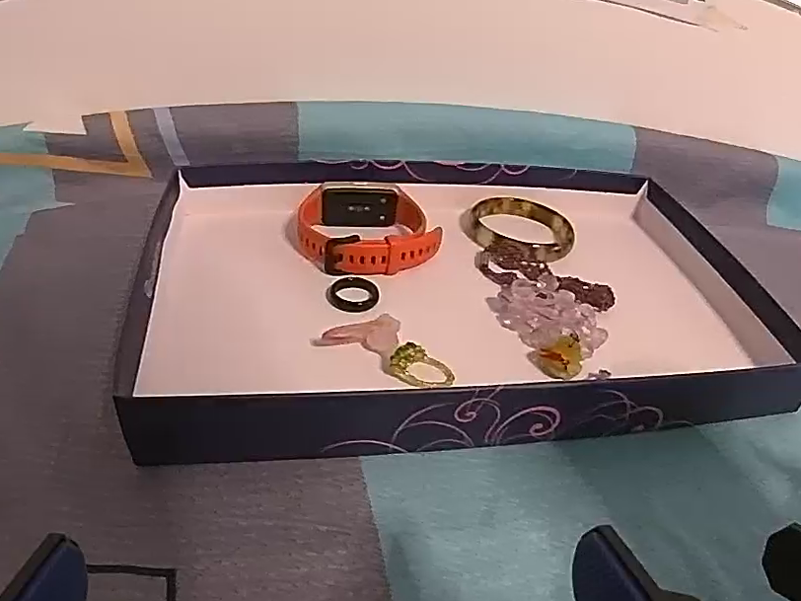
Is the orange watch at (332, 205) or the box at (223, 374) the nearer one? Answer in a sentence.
Pretty sure it's the box.
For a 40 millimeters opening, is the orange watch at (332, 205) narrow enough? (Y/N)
N
